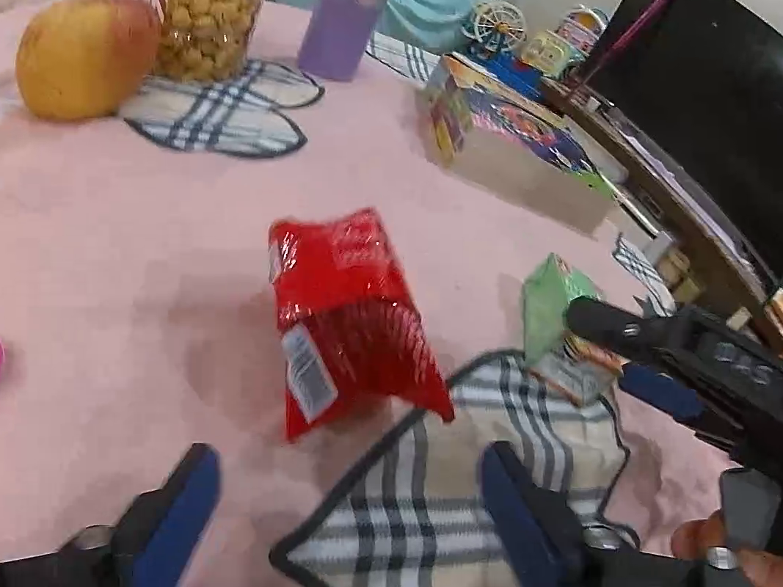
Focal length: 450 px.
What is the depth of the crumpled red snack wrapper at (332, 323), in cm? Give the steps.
Actual span ≈ 4.5 cm
Edge pixels: (278, 331), (419, 312)
Span in pixels = √((419 - 278)² + (331 - 312)²) = 142 px
Depth = focal length × actual span / span in pixels = 450 × 4.5 / 142 = 14.3 cm
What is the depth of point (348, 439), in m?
0.163
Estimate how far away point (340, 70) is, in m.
0.382
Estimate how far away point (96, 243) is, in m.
0.171
